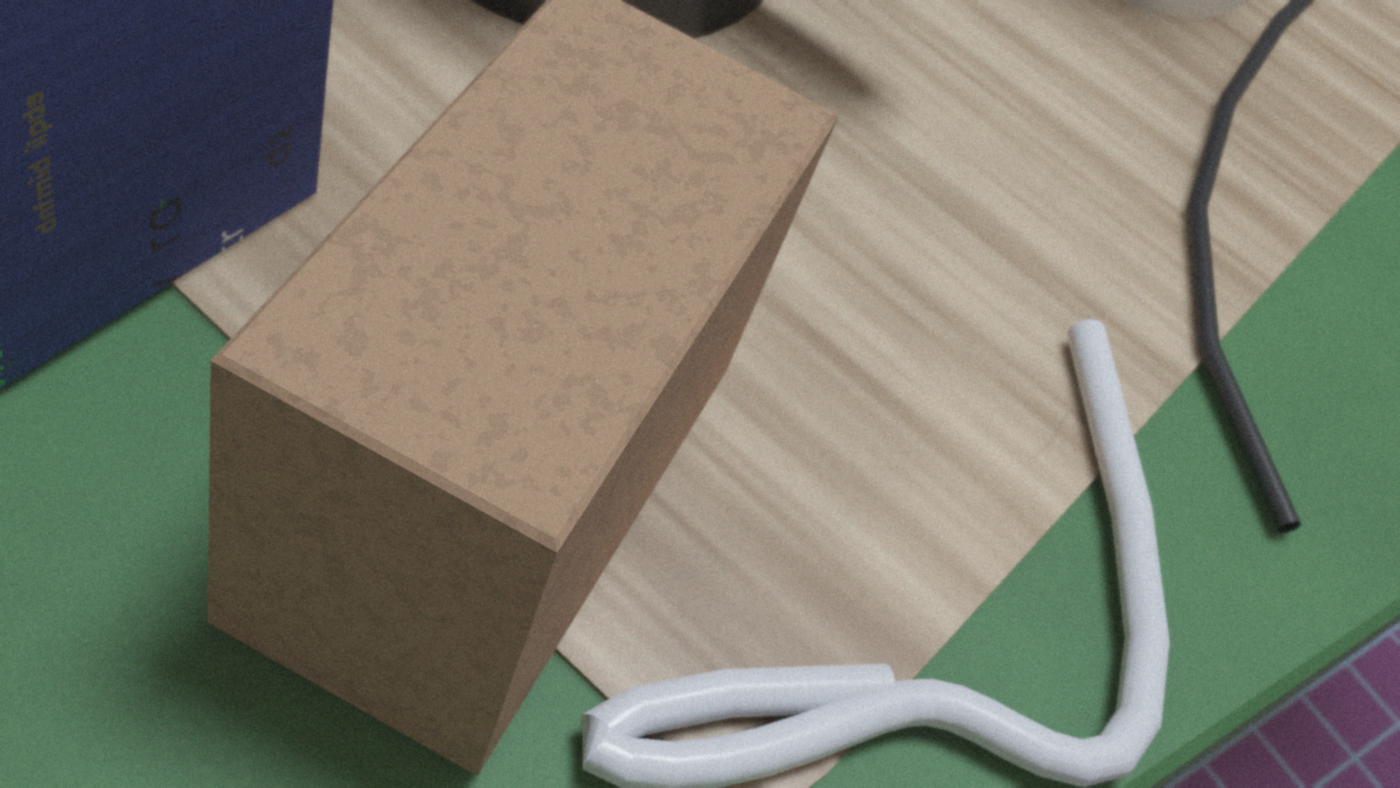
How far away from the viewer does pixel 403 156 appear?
6.98 inches

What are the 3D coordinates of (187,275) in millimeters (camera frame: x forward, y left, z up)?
(230, 75, 17)

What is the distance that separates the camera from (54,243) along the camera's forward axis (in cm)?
19.9

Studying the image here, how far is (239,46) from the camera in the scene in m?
0.204

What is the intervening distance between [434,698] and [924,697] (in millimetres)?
67

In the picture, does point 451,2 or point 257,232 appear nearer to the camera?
point 257,232

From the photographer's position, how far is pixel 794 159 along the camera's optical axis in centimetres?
19.3

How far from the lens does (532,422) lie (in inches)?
6.29

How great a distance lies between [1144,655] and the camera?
0.739ft

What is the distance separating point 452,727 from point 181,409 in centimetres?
6.3

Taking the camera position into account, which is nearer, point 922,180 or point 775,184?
point 775,184

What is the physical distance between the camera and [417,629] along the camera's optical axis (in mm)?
176

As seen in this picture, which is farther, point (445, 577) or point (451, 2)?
point (451, 2)

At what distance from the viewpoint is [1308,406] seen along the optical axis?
27.5 cm

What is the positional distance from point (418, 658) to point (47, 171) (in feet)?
0.242

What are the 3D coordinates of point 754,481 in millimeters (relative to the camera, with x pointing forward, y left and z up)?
(234, -8, -13)

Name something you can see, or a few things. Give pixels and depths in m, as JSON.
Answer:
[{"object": "box", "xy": [496, 367], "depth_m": 0.163}]
